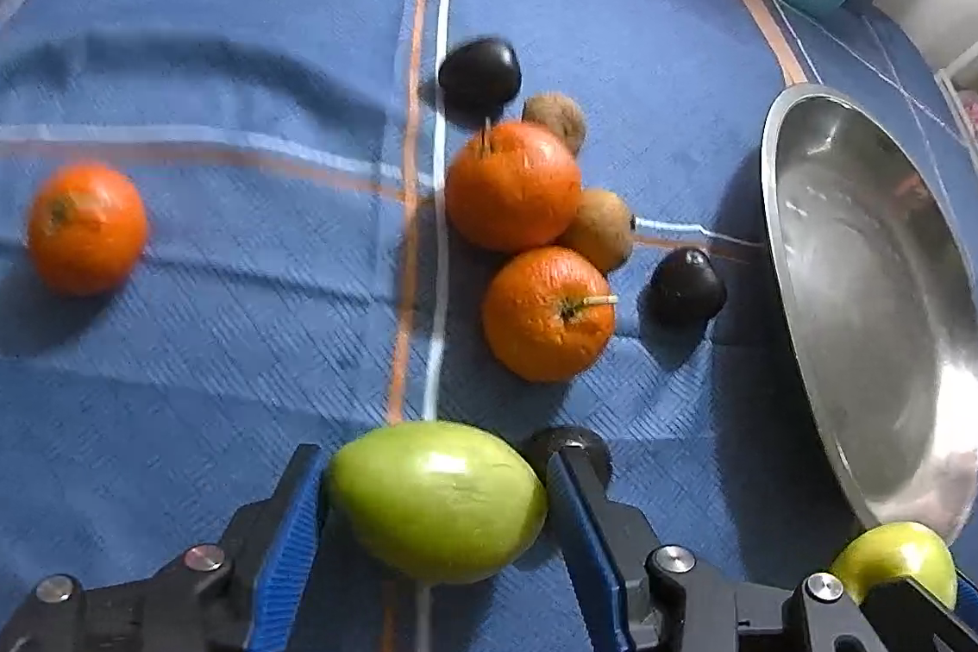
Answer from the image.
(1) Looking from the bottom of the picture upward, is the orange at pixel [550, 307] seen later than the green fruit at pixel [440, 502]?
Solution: yes
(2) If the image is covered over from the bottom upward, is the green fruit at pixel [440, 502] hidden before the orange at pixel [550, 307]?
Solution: yes
